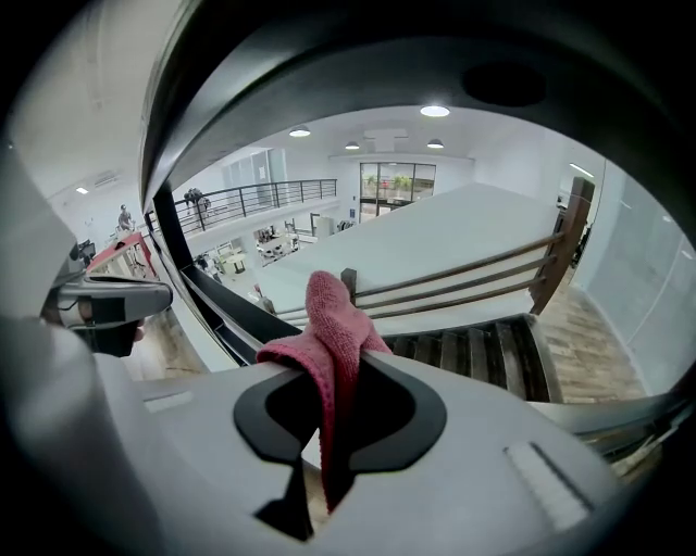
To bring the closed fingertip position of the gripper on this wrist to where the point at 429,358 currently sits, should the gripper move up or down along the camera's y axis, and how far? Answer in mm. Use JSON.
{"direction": "down", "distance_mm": 735}

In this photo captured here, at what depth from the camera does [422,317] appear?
1558mm

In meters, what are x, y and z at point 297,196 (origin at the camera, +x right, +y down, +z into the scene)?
(-1.744, -2.709, 5.372)

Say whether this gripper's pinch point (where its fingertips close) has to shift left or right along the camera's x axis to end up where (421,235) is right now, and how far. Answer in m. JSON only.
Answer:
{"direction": "right", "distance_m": 0.632}

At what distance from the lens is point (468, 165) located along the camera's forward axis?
4.345 meters

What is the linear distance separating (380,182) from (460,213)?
6318 mm

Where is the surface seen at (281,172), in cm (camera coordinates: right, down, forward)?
(-221.3, -339.3, 481.8)

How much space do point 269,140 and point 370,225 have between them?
468.4 cm

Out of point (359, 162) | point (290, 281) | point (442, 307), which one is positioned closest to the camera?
point (442, 307)

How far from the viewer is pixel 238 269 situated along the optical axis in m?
6.414

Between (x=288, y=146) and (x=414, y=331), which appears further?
(x=288, y=146)

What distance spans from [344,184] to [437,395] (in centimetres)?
786.4

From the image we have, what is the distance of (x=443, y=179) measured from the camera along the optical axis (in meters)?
5.072

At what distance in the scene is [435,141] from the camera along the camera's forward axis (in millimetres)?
3624

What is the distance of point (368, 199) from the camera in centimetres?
692.4

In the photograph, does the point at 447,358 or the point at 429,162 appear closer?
the point at 447,358

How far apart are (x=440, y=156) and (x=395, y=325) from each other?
6.163 meters

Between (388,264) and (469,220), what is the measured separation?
2.598ft

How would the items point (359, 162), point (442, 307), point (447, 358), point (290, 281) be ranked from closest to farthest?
point (447, 358) → point (442, 307) → point (290, 281) → point (359, 162)

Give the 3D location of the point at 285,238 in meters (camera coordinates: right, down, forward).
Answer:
(-2.362, -1.313, 6.038)

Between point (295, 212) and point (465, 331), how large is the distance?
18.297 feet

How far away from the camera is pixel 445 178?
501.1 cm

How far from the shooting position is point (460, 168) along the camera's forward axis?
4548mm

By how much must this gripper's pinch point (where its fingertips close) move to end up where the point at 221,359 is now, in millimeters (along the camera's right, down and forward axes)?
(-673, 425, 591)

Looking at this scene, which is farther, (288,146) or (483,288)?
(288,146)

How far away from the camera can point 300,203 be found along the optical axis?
5.555 meters

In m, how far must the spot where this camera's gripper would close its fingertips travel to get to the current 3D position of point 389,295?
1.639
